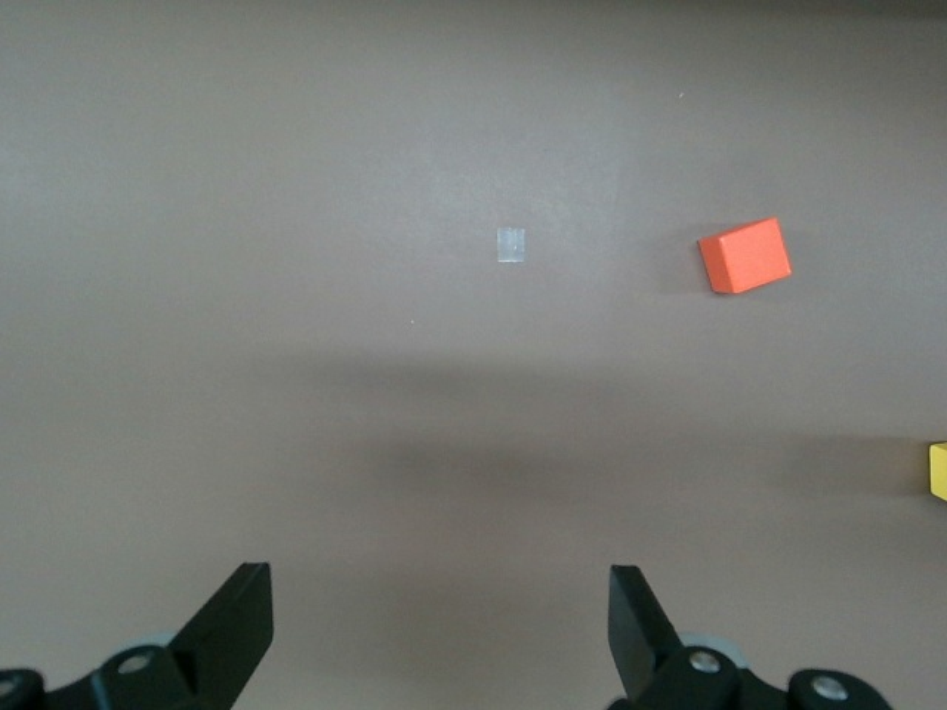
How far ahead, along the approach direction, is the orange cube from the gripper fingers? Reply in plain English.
31.5 cm more.
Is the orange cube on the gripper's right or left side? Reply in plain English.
Right.
